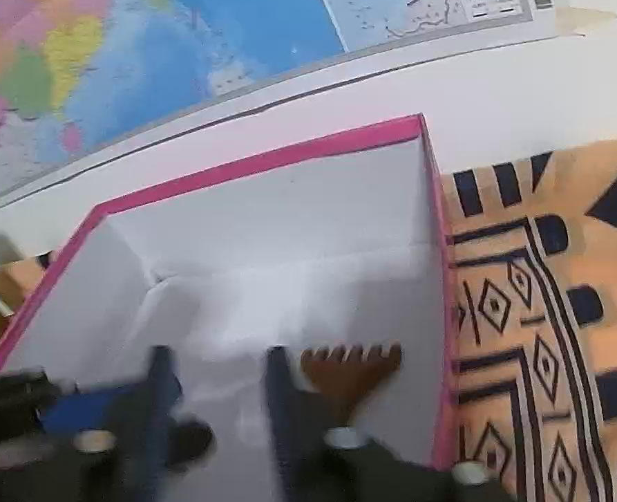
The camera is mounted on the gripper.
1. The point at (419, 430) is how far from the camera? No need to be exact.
It's 0.21 m away.
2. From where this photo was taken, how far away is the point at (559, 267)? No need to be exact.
Depth: 0.26 m.
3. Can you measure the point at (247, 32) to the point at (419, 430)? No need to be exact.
Close to 0.27 m.
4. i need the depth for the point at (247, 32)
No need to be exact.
Its depth is about 0.27 m.
